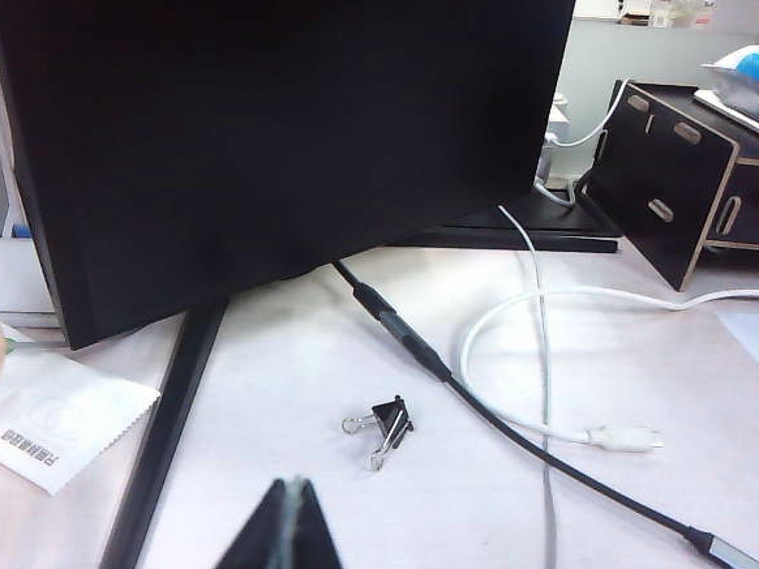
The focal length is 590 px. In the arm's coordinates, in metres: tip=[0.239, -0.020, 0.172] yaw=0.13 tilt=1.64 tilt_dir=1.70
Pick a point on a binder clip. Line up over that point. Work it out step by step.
Binder clip: at (381, 426)
Where the gripper would land: below the image
Offset right in the image ≈ 0.030 m
Offset up in the image ≈ 0.171 m
Image right, in the arm's axes = (cos(yaw), sin(yaw)) = (cos(0.13), sin(0.13)) = (0.992, 0.130)
Image up, in the arm's axes = (-sin(yaw), cos(yaw)) = (-0.130, 0.992)
Move = offset right × image right + offset up × image up = 0.030 × (0.992, 0.130) + 0.171 × (-0.130, 0.992) = (0.008, 0.174) m
Goal = tip + move = (0.239, -0.020) + (0.008, 0.174) = (0.247, 0.154) m
Distance to move = √(0.008² + 0.174²) = 0.174 m
Already lined up (within 0.02 m)? 0.174 ≥ 0.02, so no
